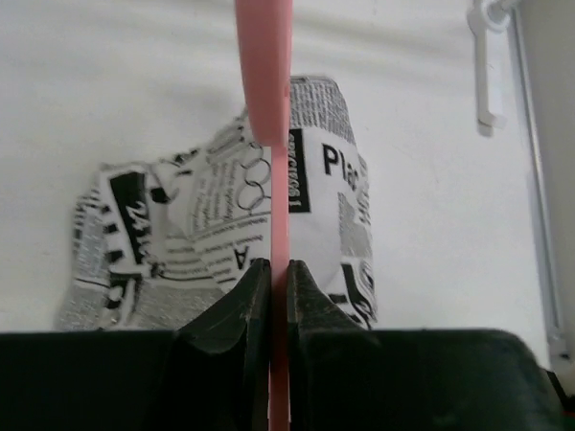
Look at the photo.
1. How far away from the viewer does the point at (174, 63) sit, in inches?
16.3 in
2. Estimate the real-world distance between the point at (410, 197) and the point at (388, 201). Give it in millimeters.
36 mm
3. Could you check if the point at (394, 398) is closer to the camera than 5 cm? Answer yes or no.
yes
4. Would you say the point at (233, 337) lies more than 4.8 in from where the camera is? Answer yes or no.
no
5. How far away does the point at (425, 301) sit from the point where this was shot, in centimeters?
47.7 cm
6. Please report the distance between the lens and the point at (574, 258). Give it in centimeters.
58.1 cm
